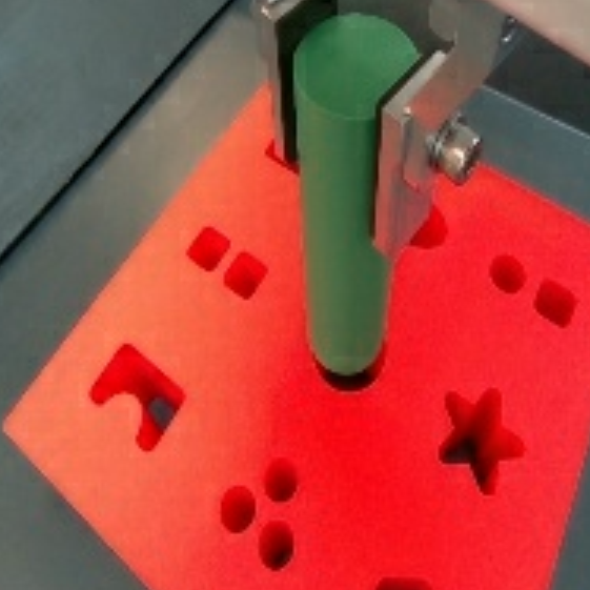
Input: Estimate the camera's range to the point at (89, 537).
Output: 0.257 meters
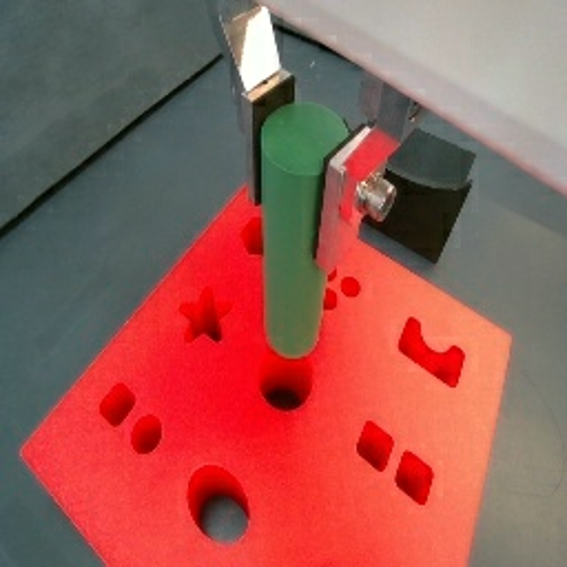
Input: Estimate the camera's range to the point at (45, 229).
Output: 0.343 meters
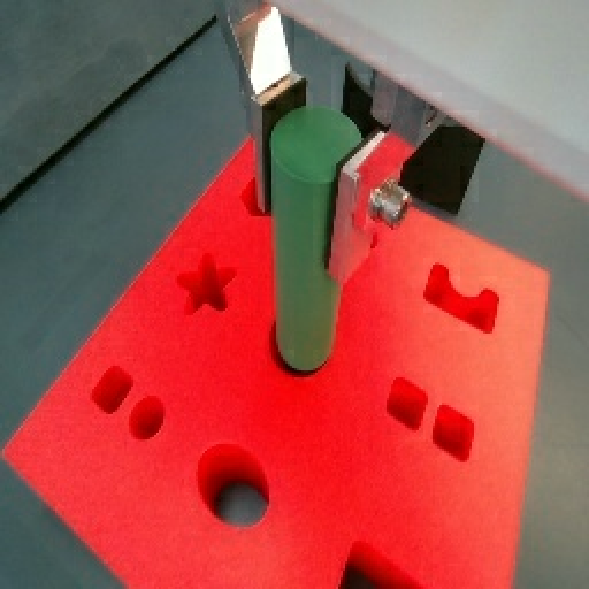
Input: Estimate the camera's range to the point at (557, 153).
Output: 0.061 meters
